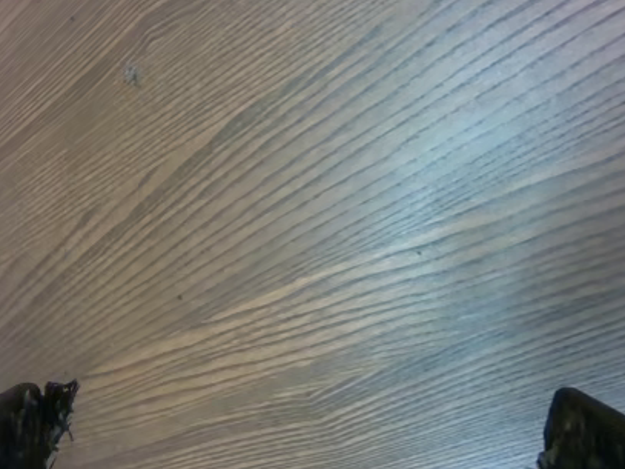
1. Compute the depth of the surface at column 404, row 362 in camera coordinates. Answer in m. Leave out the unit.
0.313
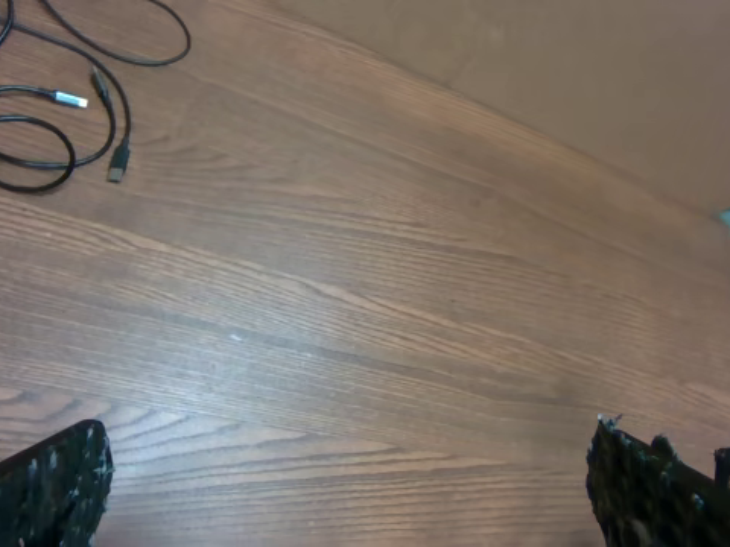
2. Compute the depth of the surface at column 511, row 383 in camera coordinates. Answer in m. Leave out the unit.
0.642
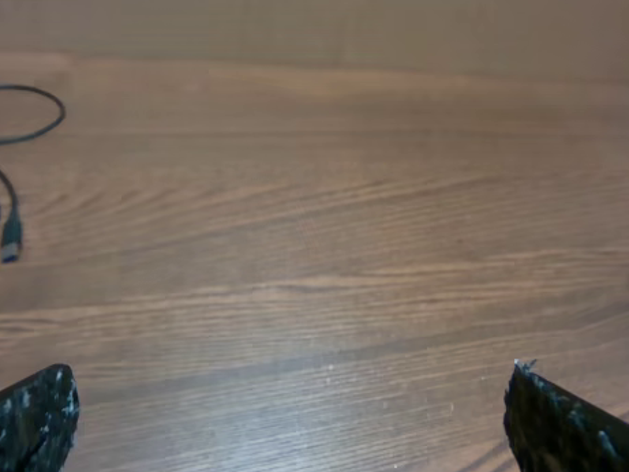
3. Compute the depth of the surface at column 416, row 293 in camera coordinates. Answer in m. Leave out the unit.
0.412
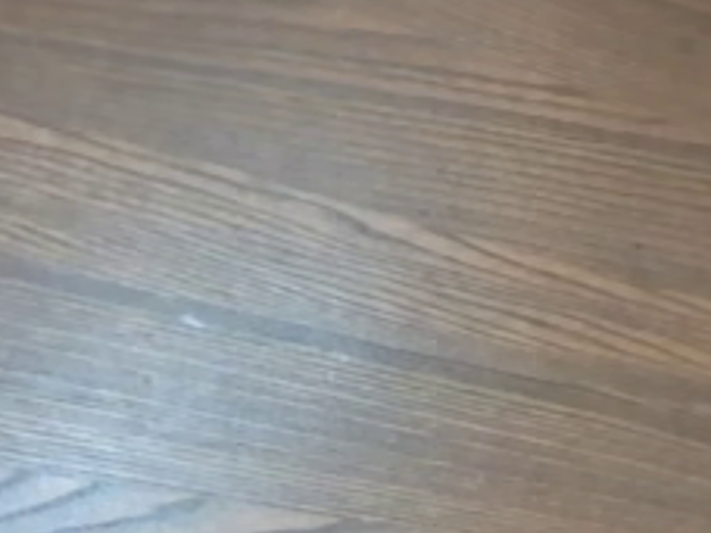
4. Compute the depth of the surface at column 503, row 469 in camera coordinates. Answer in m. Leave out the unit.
0.552
